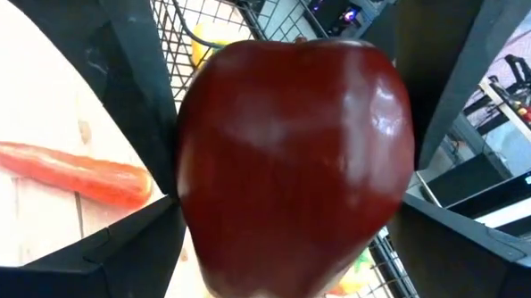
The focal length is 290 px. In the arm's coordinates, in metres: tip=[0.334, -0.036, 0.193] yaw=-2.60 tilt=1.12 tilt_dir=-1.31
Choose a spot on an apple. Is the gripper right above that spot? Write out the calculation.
Apple: pixel (293, 168)
Spot straight below the gripper: (294, 207)
Gap right in the image ≈ -0.026 m
Gap up in the image ≈ -0.016 m, after correcting for the viewing angle (in raw pixels, the point is above the landing spot)
Image right, in the arm's axes = (cos(yaw), sin(yaw)) = (cos(-2.60), sin(-2.60)) = (-0.857, -0.516)
Image up, in the arm's axes = (-sin(yaw), cos(yaw)) = (0.516, -0.857)
Move = gap right × image right + gap up × image up = -0.026 × (-0.857, -0.516) + (-0.016) × (0.516, -0.857) = (0.014, 0.027) m
Target = tip + move = (0.334, -0.036) + (0.014, 0.027) = (0.348, -0.009) m
Distance to move = √(0.014² + 0.027²) = 0.030 m
Lined up (within 0.02 m)? 0.030 ≥ 0.02, so no
